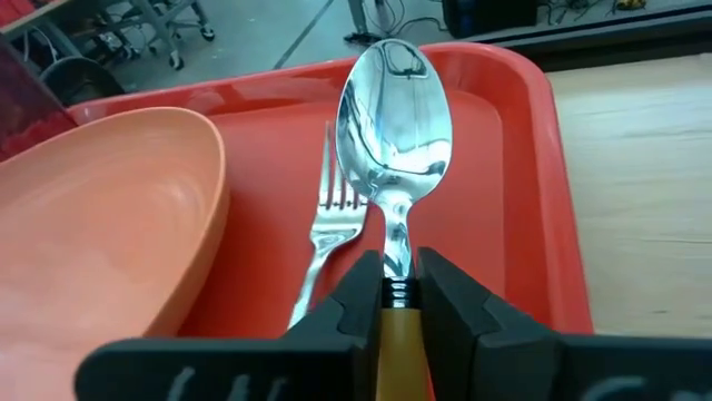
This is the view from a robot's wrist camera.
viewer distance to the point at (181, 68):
317 centimetres.
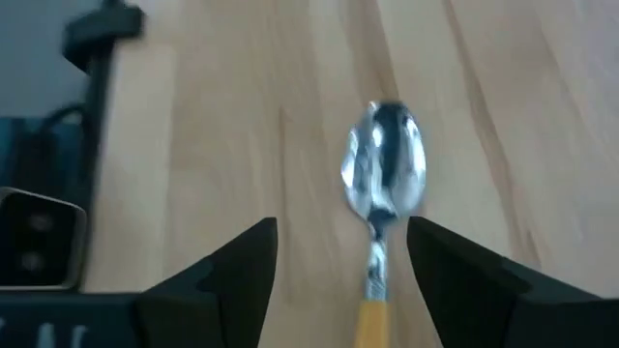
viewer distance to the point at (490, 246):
15 centimetres.
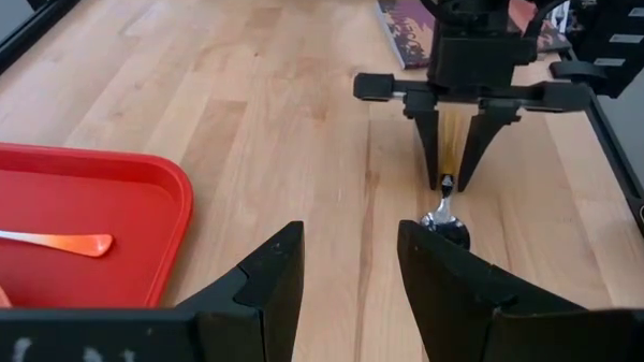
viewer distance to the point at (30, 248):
30 centimetres.
